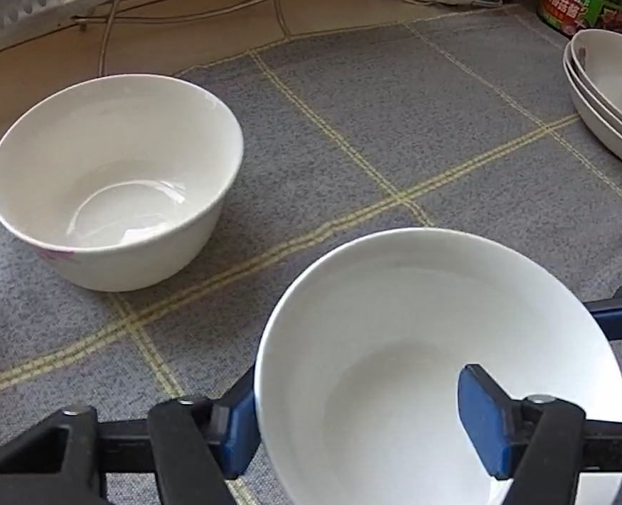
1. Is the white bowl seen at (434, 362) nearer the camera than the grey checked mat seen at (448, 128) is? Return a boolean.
True
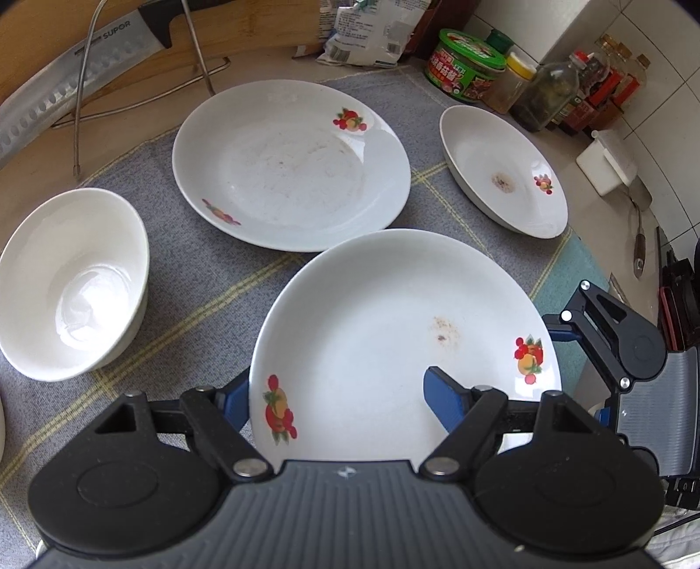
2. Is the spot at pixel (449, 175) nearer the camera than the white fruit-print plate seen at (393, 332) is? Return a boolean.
False
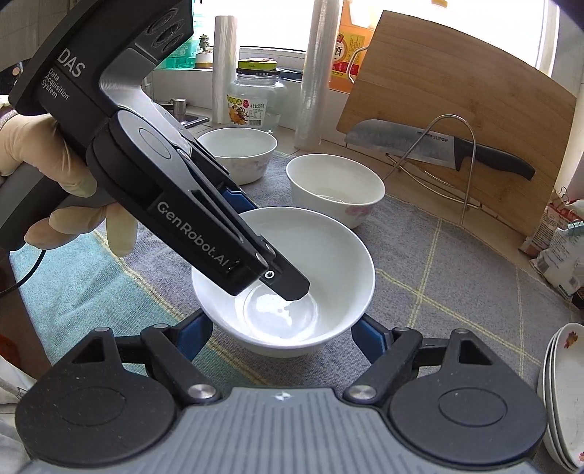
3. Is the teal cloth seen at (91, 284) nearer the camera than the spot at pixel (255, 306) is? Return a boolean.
False
